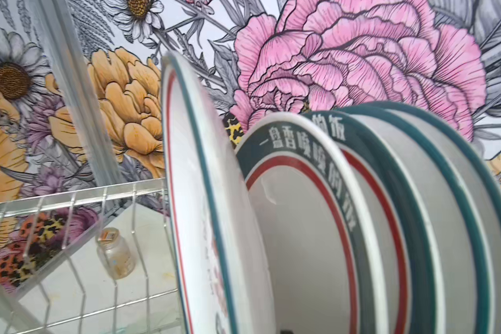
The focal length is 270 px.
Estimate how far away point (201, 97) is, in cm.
8.4
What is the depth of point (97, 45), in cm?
45.4
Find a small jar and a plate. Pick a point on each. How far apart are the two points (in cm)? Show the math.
Small jar: at (113, 250), depth ≈ 47.2 cm
Plate: at (225, 283), depth ≈ 6.6 cm
Difference across the image ≈ 27.5 cm
Depth difference = 47.2 - 6.6 = 40.6 cm
Straight-line distance = sqrt(difference across the image^2 + depth difference^2) = sqrt(27.5^2 + 40.6^2) = 49.0 cm
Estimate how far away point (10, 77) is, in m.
0.41
